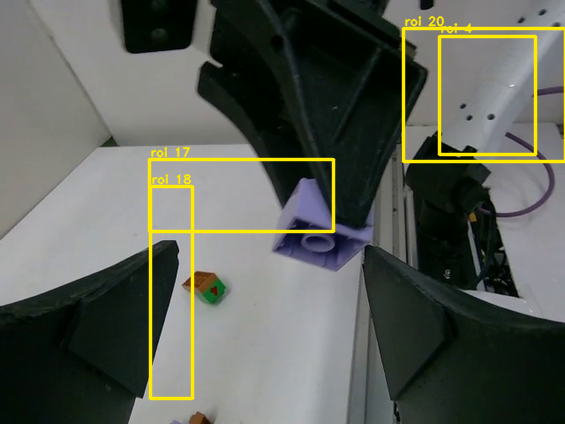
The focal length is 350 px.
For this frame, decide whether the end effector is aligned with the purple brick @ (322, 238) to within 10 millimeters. No.
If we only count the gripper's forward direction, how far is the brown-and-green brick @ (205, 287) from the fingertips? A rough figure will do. Approximately 138 millimeters.
